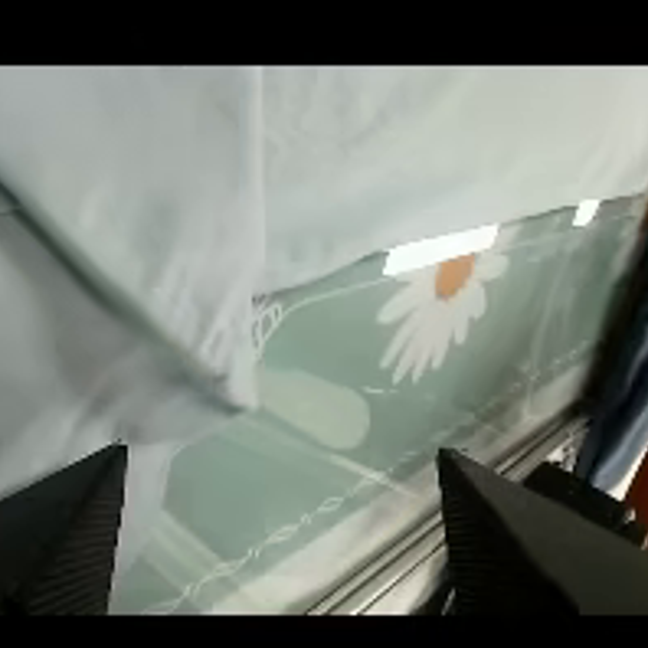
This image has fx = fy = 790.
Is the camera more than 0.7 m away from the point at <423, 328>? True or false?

false

